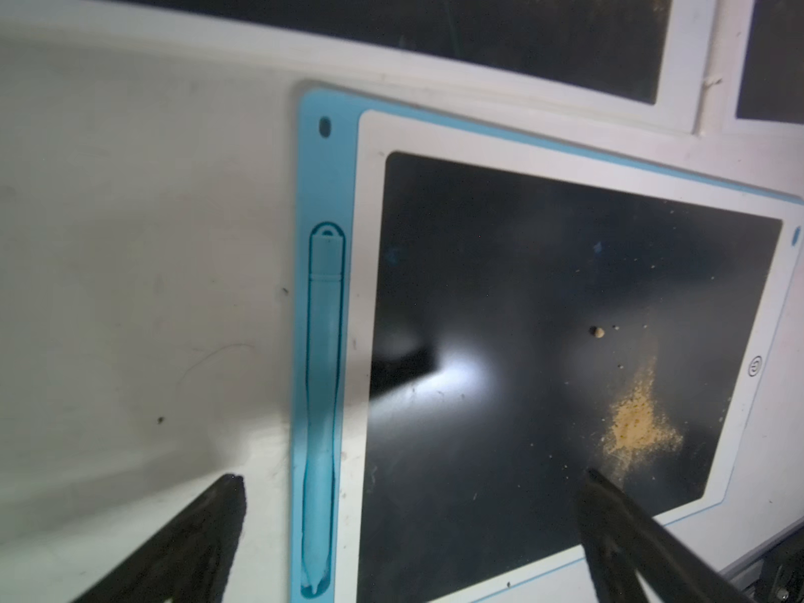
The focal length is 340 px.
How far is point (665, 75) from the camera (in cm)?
13.7
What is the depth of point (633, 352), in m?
0.168
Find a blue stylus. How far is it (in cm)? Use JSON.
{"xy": [327, 243], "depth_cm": 10.1}
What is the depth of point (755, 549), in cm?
29.3
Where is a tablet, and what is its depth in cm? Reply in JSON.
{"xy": [538, 292], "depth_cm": 13.5}
